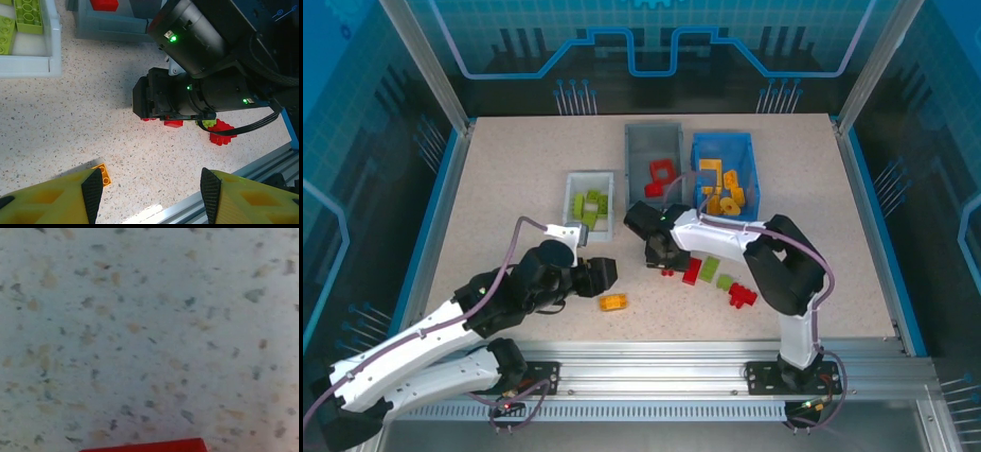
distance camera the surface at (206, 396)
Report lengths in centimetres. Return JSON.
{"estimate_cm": 10.2}

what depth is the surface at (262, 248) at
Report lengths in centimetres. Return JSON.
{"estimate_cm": 9.7}

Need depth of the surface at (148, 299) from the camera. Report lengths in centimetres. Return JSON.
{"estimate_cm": 9.8}

